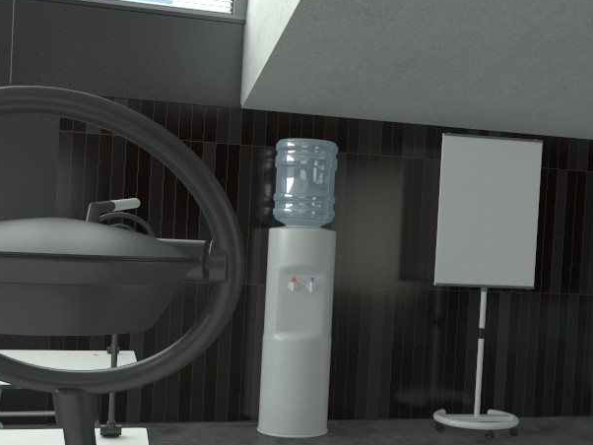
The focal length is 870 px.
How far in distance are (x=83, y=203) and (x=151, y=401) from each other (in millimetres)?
1275

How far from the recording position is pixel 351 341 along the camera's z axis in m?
5.70

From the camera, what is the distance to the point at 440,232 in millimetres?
5437

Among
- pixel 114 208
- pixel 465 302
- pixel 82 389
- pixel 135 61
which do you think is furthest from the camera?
pixel 465 302

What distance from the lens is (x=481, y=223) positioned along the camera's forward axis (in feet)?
18.0

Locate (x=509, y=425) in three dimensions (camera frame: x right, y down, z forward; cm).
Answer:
(132, 126, 528)

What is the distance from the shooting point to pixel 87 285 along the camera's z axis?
0.32 m

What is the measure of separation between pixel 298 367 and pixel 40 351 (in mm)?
1818

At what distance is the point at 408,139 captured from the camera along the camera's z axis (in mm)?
5805

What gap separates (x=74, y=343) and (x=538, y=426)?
3.03 m

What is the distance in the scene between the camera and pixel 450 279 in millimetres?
5442

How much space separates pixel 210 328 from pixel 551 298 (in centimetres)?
595

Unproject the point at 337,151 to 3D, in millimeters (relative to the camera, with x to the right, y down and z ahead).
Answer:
(250, -432, 5332)

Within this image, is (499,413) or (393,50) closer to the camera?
(393,50)

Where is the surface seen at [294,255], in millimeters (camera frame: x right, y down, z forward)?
(-13, 195, 5148)

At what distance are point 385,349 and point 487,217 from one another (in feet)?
3.63

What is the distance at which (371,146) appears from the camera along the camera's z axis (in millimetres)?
5750

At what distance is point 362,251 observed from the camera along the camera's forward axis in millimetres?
5718

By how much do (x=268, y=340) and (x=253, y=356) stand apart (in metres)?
0.39

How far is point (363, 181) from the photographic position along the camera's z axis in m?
5.73

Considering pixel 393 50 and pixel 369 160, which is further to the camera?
pixel 369 160

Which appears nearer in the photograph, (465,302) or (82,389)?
(82,389)

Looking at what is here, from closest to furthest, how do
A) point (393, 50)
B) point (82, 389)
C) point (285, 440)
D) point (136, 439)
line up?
point (82, 389), point (136, 439), point (393, 50), point (285, 440)
